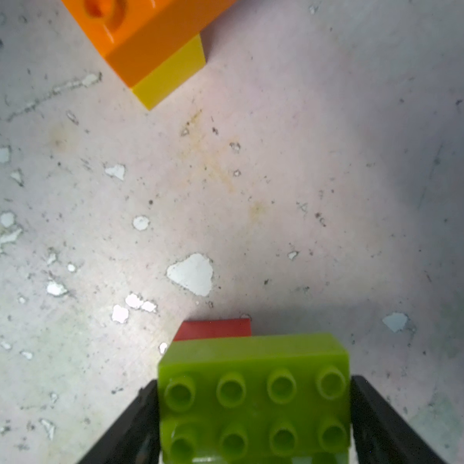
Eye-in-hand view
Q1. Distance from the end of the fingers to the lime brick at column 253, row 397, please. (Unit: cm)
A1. The lime brick at column 253, row 397 is 1.0 cm away.

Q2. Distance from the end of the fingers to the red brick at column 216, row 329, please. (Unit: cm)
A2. The red brick at column 216, row 329 is 2.9 cm away.

